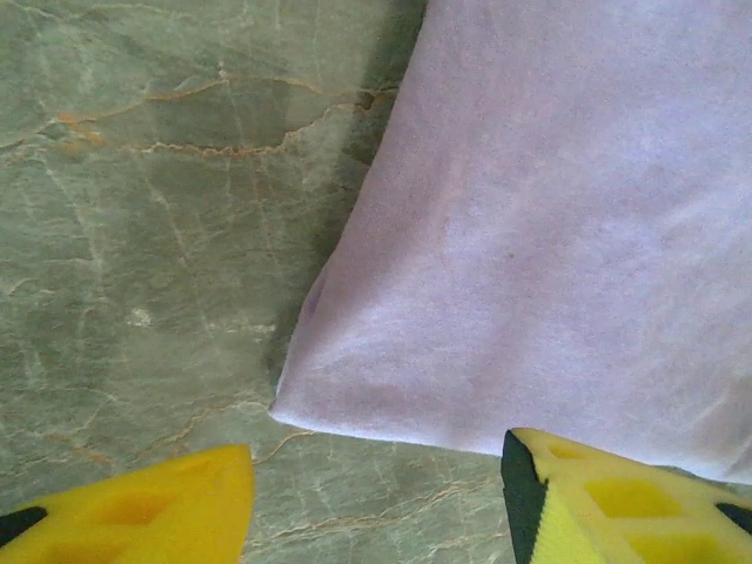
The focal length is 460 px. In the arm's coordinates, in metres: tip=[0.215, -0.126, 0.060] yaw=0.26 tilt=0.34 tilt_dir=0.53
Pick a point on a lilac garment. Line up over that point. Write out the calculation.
Lilac garment: pixel (538, 267)
Going straight down, the gripper lands at: (322, 342)
Offset right in the image ≈ 0.072 m
Offset up in the image ≈ 0.015 m
Image right, in the arm's axes = (cos(yaw), sin(yaw)) = (cos(0.26), sin(0.26)) = (0.966, 0.257)
Image up, in the arm's axes = (-sin(yaw), cos(yaw)) = (-0.257, 0.966)
Move = offset right × image right + offset up × image up = 0.072 × (0.966, 0.257) + 0.015 × (-0.257, 0.966) = (0.066, 0.033) m
Target = tip + move = (0.215, -0.126) + (0.066, 0.033) = (0.281, -0.093) m
Length of the move = √(0.066² + 0.033²) = 0.074 m
Lined up before the move (within 0.02 m)? 0.074 ≥ 0.02, so no
